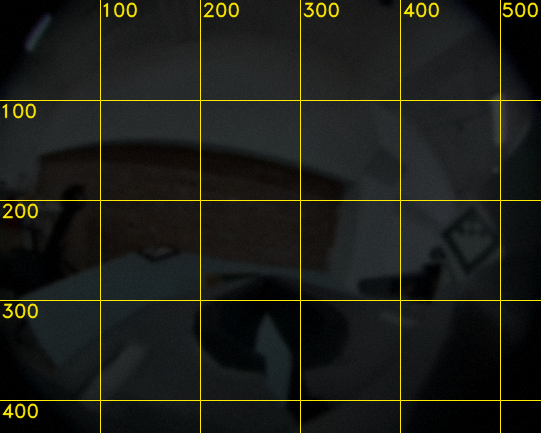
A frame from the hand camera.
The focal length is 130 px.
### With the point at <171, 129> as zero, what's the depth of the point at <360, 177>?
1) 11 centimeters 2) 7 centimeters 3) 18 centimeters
3

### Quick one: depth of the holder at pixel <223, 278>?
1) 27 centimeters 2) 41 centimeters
2

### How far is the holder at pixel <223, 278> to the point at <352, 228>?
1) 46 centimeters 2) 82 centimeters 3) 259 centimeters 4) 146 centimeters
2

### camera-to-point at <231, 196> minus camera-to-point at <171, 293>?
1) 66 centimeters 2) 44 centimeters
2

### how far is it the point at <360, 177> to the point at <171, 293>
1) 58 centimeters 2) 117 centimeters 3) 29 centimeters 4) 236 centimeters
2

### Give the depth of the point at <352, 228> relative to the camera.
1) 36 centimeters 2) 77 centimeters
2

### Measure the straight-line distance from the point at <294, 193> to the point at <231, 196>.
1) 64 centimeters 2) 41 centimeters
2

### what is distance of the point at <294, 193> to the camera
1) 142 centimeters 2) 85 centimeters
2

